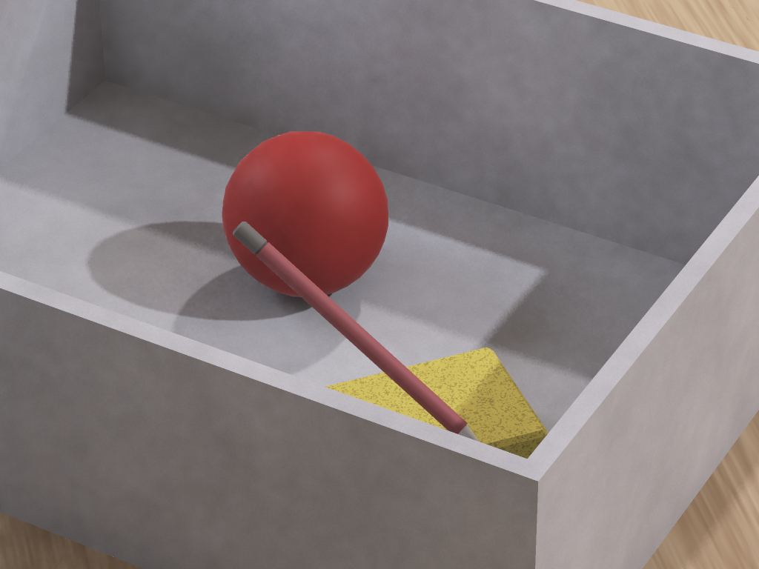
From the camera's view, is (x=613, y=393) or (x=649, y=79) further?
(x=649, y=79)

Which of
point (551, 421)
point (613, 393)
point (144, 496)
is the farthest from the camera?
point (551, 421)

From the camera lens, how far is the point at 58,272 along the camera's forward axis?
4.260 ft

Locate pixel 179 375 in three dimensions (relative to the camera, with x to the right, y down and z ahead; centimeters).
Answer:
(-7.5, 3.4, 106.7)

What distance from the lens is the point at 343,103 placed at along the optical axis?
135.4 cm

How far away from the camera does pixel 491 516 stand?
3.351 ft

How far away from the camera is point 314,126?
1.37 metres

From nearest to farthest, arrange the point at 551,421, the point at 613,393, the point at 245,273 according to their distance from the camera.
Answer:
the point at 613,393 → the point at 551,421 → the point at 245,273

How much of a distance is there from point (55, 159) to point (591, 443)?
42.5 cm

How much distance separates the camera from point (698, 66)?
1.24 metres

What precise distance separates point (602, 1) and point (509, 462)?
1.751 feet

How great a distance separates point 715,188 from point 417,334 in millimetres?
148

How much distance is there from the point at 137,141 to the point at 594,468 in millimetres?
413

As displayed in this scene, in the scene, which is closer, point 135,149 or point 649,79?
point 649,79

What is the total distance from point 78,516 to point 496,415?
0.575ft

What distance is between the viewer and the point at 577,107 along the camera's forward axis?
50.49 inches

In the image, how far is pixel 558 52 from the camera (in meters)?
1.27

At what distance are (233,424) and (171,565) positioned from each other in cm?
9.2

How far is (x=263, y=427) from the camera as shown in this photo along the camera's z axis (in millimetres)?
1059

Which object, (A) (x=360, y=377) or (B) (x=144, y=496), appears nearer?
(B) (x=144, y=496)

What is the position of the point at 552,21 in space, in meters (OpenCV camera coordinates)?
(0.077, -0.117, 1.264)

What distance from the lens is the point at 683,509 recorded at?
45.86 inches

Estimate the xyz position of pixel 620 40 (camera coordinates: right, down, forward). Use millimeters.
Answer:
(106, -108, 1250)
